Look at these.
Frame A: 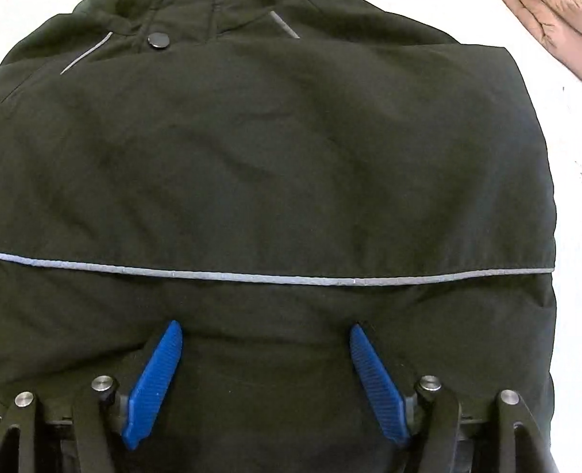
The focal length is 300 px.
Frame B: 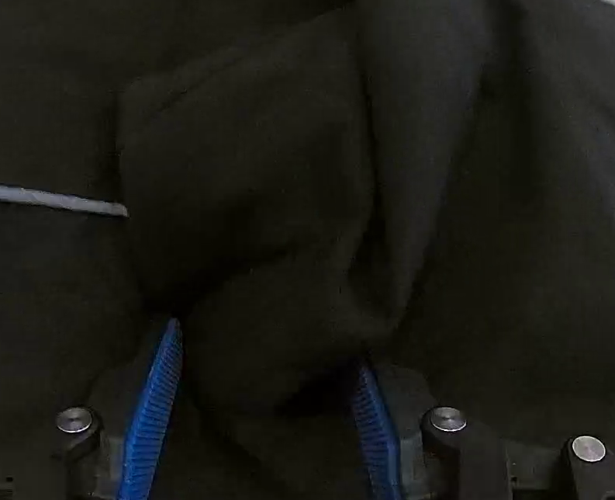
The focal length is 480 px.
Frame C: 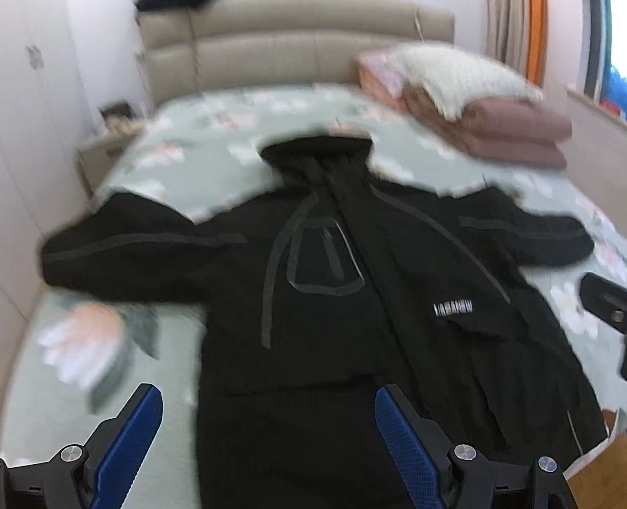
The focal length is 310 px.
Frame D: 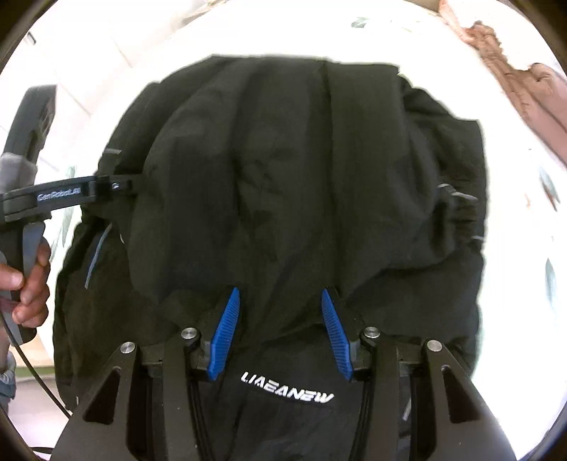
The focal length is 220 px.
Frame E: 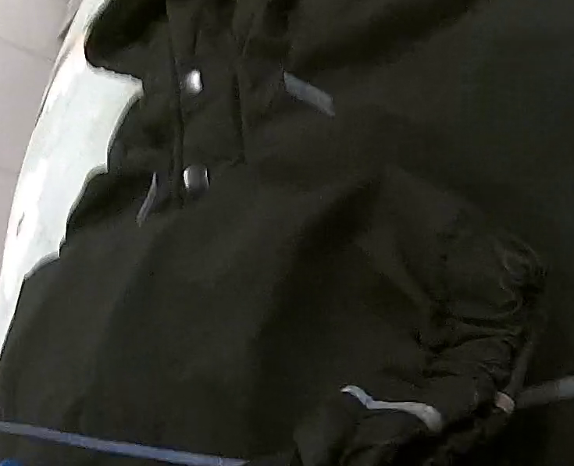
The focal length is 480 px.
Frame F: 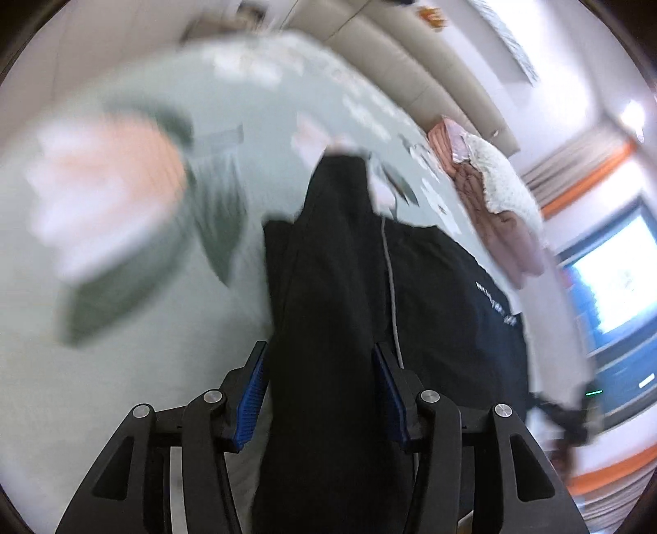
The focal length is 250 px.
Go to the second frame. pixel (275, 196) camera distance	11 centimetres
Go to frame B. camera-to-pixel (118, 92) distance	13 centimetres
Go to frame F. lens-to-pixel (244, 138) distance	27 centimetres
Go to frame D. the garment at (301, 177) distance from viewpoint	14 centimetres
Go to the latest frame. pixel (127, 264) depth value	14 centimetres
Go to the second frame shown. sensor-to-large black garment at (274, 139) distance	11 centimetres
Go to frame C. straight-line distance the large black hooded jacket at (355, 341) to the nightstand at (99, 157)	182 centimetres
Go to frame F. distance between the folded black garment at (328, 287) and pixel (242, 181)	17 centimetres
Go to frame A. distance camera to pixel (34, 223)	11 centimetres
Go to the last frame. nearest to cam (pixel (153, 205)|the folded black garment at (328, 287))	The folded black garment at (328, 287)
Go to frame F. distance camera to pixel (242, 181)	23 centimetres
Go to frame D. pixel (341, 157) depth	14 centimetres
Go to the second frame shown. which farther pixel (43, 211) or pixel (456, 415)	Pixel (43, 211)
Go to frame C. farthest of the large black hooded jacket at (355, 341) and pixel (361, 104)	Pixel (361, 104)
